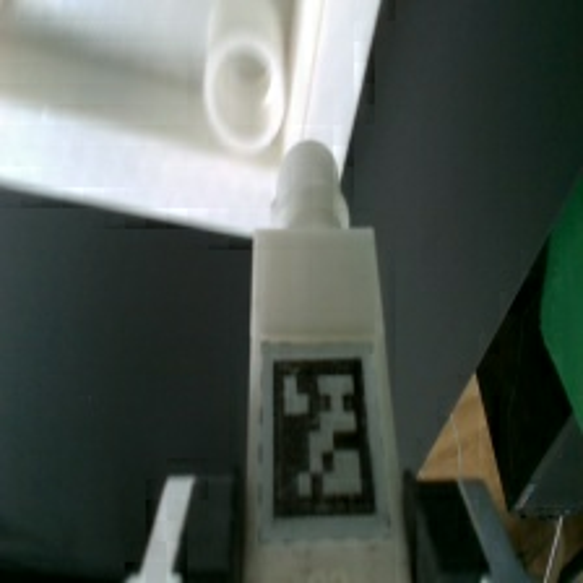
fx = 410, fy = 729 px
the spot at (115, 435) camera depth (cm) = 32.9
measured distance the spot at (482, 139) to the spot at (269, 94) (cm) = 12.0
the spot at (269, 94) distance to camera (cm) = 18.0
camera range to the spot at (412, 264) (cm) = 26.1
